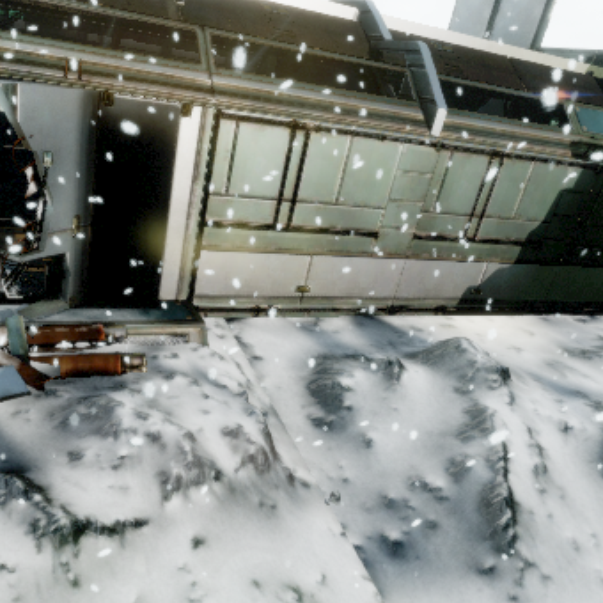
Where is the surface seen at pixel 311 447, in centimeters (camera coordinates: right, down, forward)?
(8, 173, 667)

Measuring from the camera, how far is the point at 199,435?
533 cm

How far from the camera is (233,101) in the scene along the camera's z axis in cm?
765

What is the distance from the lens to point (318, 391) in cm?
739

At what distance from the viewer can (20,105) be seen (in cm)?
549

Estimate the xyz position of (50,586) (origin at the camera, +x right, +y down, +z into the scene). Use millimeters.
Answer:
(-1861, 2114, 3856)

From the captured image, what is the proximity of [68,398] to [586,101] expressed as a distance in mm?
12376

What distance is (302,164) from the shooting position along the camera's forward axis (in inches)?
321

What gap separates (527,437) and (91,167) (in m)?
6.19

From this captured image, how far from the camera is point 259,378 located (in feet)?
24.6

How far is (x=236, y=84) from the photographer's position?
780cm

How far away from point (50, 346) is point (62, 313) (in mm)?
599

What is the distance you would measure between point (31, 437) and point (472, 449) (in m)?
4.80

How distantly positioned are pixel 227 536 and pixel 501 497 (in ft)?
9.60

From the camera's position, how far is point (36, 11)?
11.2m

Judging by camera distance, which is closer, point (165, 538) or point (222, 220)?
point (165, 538)

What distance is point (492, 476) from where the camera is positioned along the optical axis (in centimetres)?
639

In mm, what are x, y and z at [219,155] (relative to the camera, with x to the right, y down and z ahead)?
(-1122, -1906, 7490)

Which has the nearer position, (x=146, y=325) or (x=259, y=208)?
(x=146, y=325)

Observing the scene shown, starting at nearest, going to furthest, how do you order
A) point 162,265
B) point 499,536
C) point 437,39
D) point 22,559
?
point 22,559
point 499,536
point 162,265
point 437,39

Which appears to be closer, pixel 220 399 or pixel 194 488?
pixel 194 488

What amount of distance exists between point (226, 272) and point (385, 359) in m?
2.55

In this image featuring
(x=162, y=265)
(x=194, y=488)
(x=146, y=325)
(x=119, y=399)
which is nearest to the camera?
(x=194, y=488)
